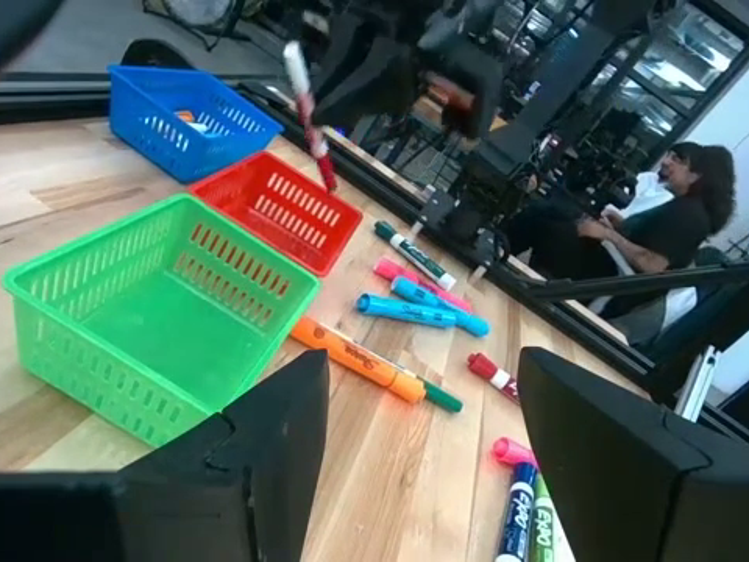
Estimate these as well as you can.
Question: Moving sideways at a steady speed, the blue basket near [141, 125] would exit the picture slowest by heading which way, left or right?
A) left B) right
Answer: B

Question: Holding the orange marker near [311, 333] still, which way must the gripper be shifted, left or right as the camera sees it, to end up at the orange marker near [311, 333]?
A) left B) right
Answer: A

Question: Which side of centre, right or left, is the only one the part of the blue basket near [141, 125] is absent from?
A) right B) left
Answer: A

Question: To get closer to the orange marker near [311, 333], which way should the gripper slide sideways in the camera's view, left or right?
A) left B) right
Answer: A

